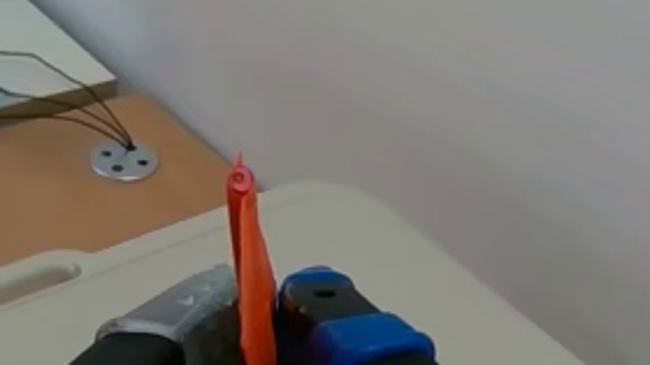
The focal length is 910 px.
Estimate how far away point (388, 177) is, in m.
0.867
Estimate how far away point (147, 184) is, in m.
0.996
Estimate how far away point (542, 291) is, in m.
0.779
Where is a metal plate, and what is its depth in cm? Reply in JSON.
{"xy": [121, 163], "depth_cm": 101.7}
